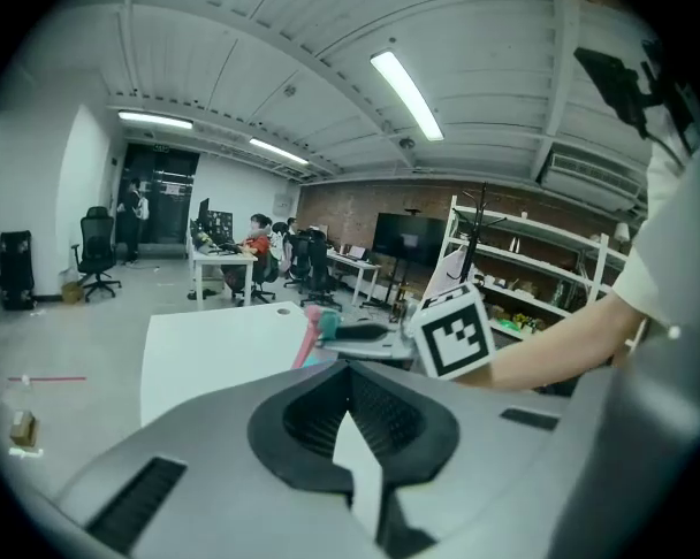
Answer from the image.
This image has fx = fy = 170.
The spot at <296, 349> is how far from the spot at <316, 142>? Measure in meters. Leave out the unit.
3.80
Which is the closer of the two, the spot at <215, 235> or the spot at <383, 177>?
spot at <215, 235>
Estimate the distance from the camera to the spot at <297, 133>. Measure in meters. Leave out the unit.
2.60
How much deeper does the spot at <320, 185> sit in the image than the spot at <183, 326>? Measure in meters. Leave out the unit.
4.09
